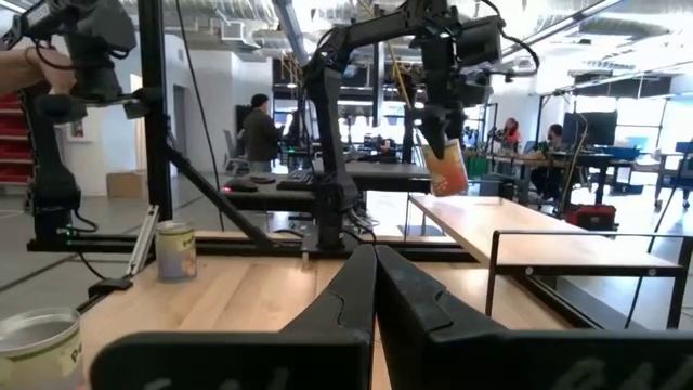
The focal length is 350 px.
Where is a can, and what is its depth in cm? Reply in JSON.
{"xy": [177, 254], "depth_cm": 60.8}
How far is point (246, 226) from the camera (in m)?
0.751
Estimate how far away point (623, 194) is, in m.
4.410
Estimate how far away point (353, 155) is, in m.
1.606
